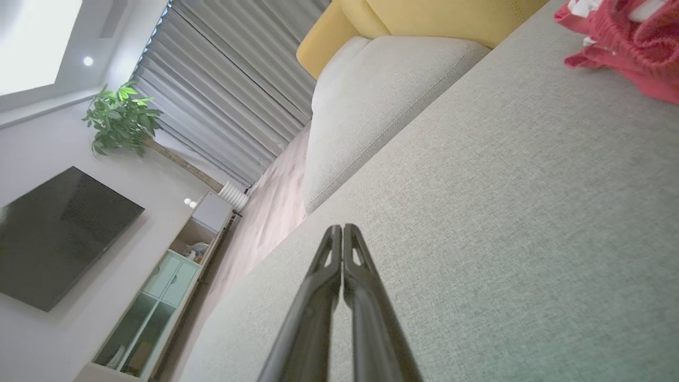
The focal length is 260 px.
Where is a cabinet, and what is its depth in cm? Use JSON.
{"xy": [159, 287], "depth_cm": 201.3}
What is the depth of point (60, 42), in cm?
223.1
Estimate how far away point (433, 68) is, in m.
0.550
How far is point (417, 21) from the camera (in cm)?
82.2
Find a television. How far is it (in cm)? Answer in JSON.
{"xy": [59, 234], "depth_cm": 194.4}
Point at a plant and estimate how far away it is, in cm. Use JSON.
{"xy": [122, 116], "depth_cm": 274.1}
